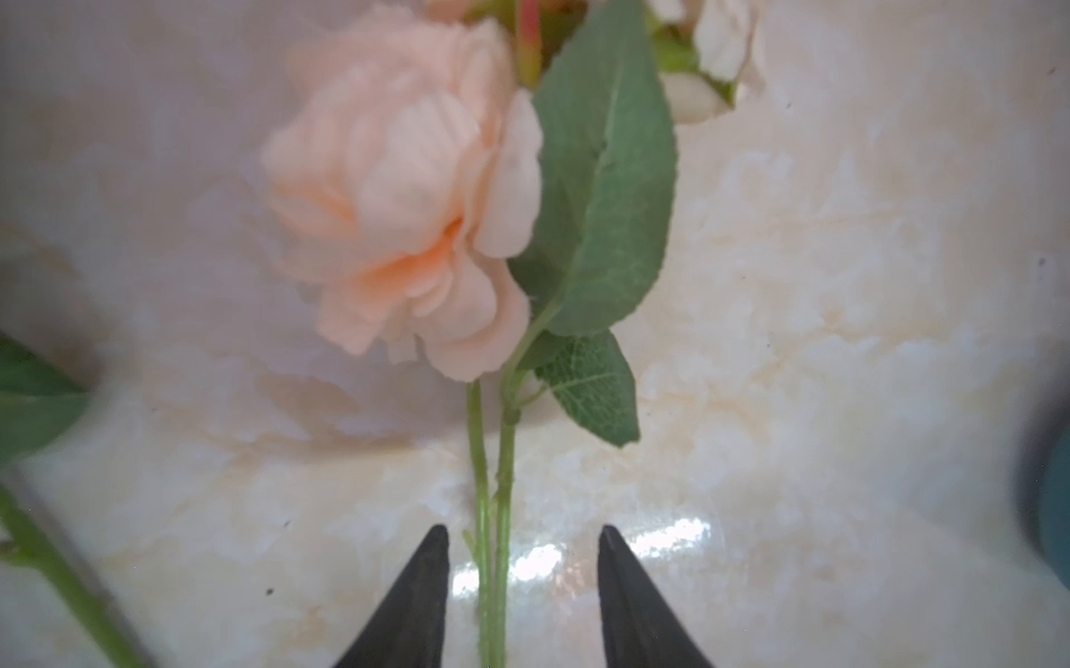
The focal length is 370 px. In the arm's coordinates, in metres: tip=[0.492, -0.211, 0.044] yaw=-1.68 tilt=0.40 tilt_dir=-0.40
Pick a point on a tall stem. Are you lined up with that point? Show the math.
Tall stem: at (477, 448)
Going straight down, the gripper lands at: (506, 489)
Gap right in the image ≈ -0.009 m
Gap up in the image ≈ 0.013 m
Image right, in the arm's axes = (cos(yaw), sin(yaw)) = (cos(-1.68), sin(-1.68)) = (-0.109, -0.994)
Image up, in the arm's axes = (-sin(yaw), cos(yaw)) = (0.994, -0.109)
Move = gap right × image right + gap up × image up = -0.009 × (-0.109, -0.994) + 0.013 × (0.994, -0.109) = (0.014, 0.008) m
Target = tip + move = (0.492, -0.211) + (0.014, 0.008) = (0.506, -0.203) m
Distance to move = √(0.014² + 0.008²) = 0.016 m
Lined up (within 0.02 m)? 0.016 < 0.02, so yes
